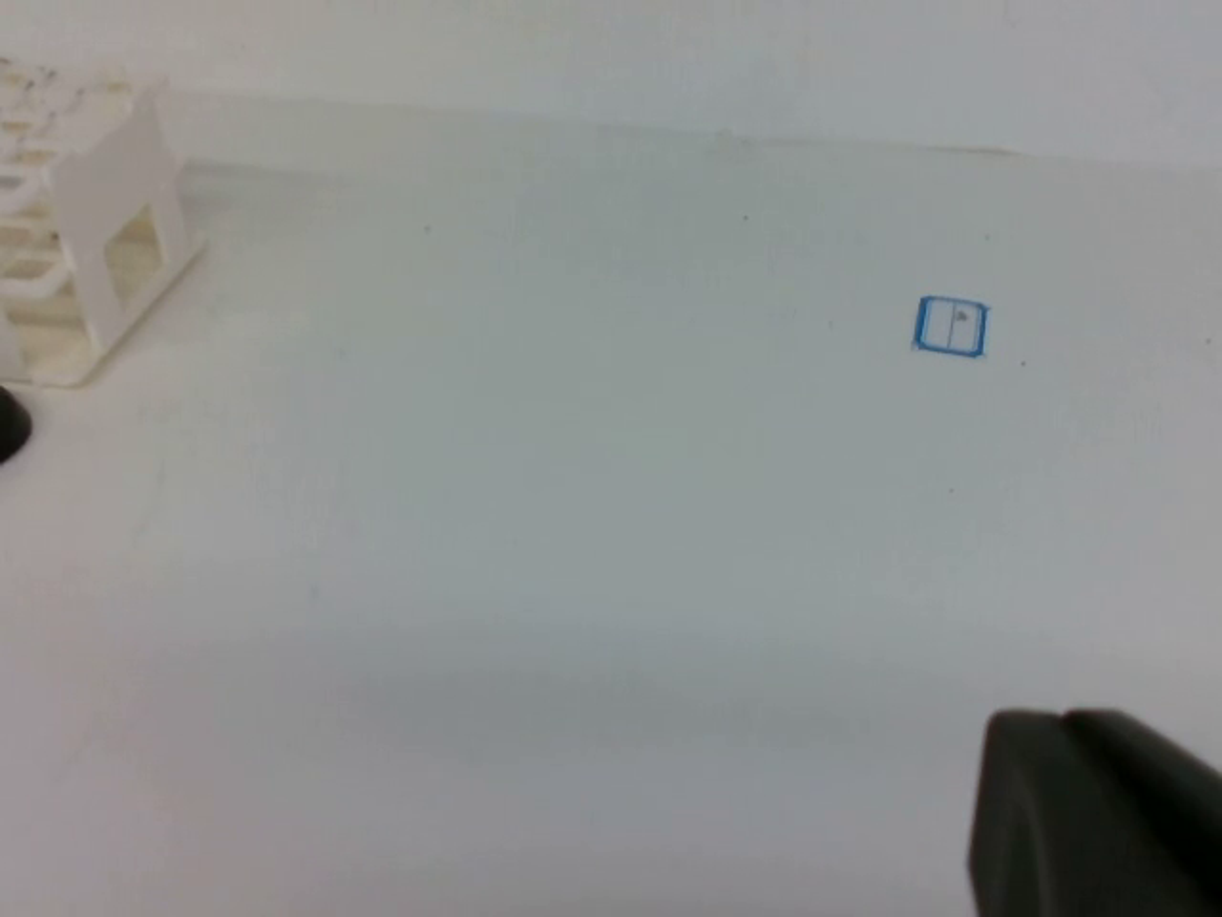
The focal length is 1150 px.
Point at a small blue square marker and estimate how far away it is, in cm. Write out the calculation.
Location: (951, 325)
Edge pixels: (918, 321), (984, 331)
Span in pixels = sqrt((984 - 918)^2 + (331 - 321)^2) = 67 px
Actual span ≈ 2.6 cm
Depth = focal length * actual span / span in pixels = 1150 * 2.6 / 67 = 44.6 cm
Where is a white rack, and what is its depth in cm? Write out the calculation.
Location: (96, 239)
Edge pixels: (100, 75), (100, 360)
Span in pixels = 360 - 75 = 285 px
Actual span ≈ 10.8 cm
Depth = focal length * actual span / span in pixels = 1150 * 10.8 / 285 = 43.6 cm
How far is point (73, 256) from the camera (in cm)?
40.0
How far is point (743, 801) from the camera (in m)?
0.296
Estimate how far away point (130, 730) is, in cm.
30.8
